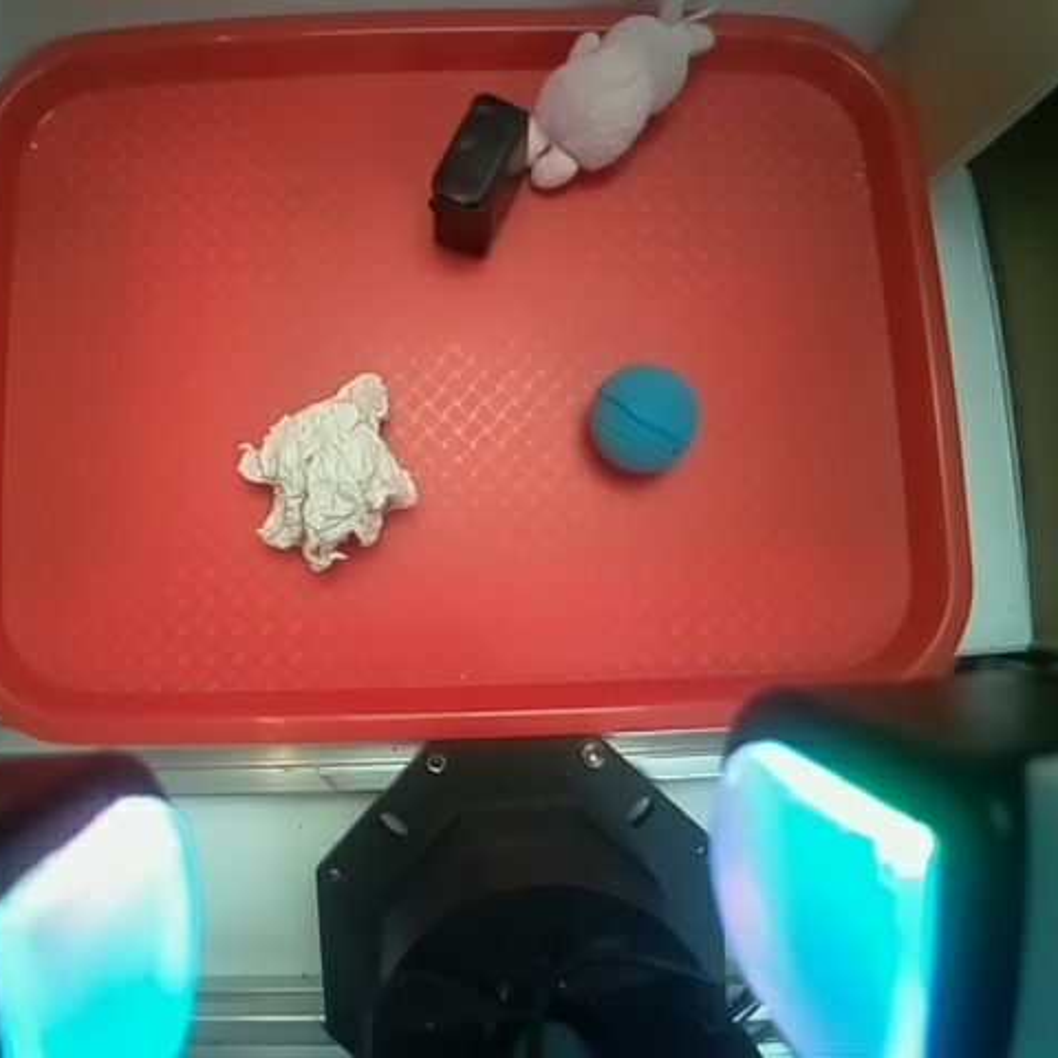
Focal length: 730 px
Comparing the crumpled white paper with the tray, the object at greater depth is the tray.
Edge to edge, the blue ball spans four centimetres.
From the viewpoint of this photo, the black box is twenty-five centimetres away.
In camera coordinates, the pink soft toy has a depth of twenty-six centimetres.
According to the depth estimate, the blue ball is twenty-five centimetres from the camera.
